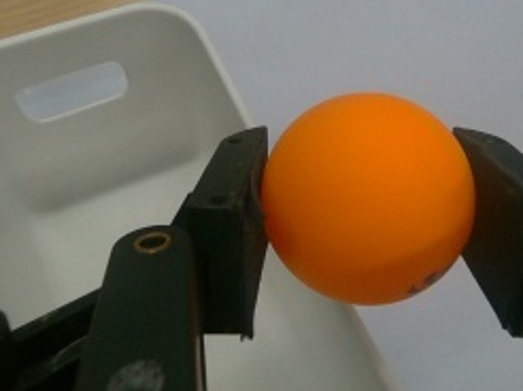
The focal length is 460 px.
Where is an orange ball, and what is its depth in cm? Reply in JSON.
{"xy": [366, 179], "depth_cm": 8.2}
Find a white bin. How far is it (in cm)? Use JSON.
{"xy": [58, 128], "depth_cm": 19.0}
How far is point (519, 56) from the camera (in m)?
0.308
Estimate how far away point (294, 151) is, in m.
0.089
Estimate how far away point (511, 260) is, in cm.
8.0
